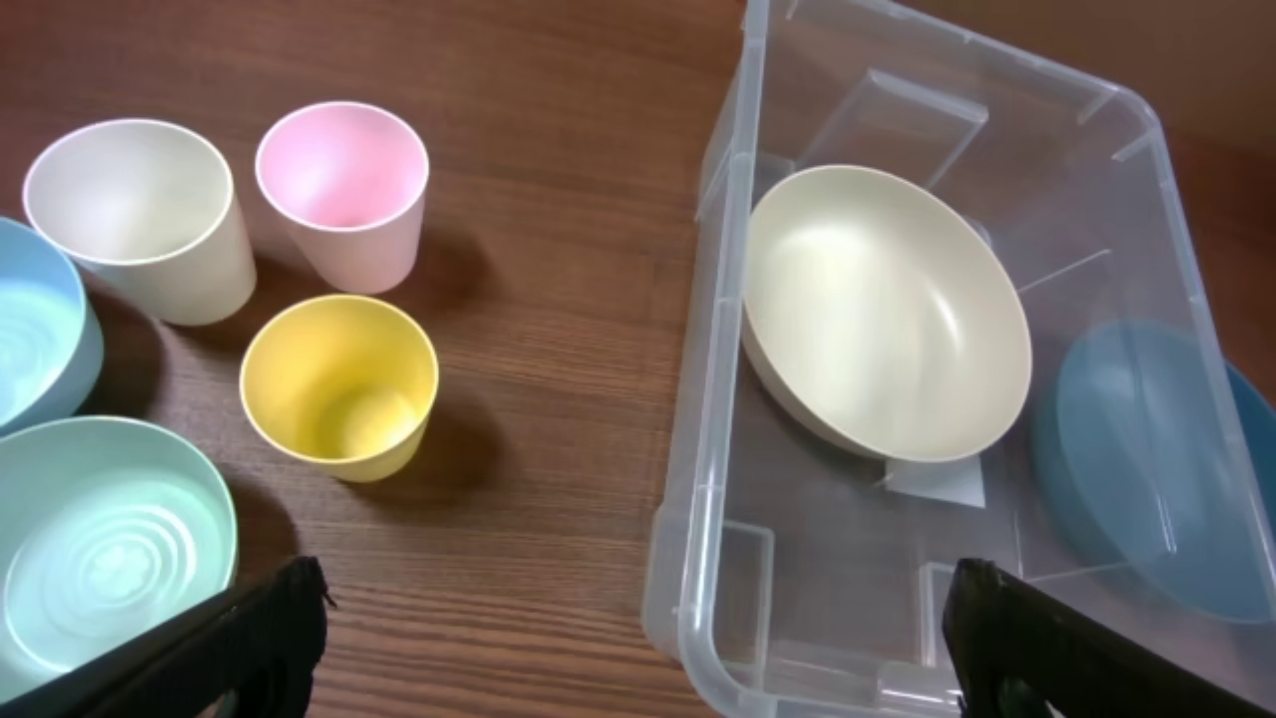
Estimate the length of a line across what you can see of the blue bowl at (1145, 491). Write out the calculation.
Real size ≈ 14.9 cm
Edges: (1089, 334), (1187, 604)
Apparent size = √((1187 - 1089)² + (604 - 334)²) = 287 px
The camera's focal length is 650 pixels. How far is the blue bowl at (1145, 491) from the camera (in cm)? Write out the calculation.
Distance from the camera = focal length · real size / apparent size = 650 · 14.9 / 287 = 33.7 cm
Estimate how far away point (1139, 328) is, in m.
0.35
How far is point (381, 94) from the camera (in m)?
0.43
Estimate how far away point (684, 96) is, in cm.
49.7
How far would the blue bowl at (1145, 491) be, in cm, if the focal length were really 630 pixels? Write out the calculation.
Distance from the camera = focal length · real size / apparent size = 630 · 14.9 / 287 = 32.7 cm
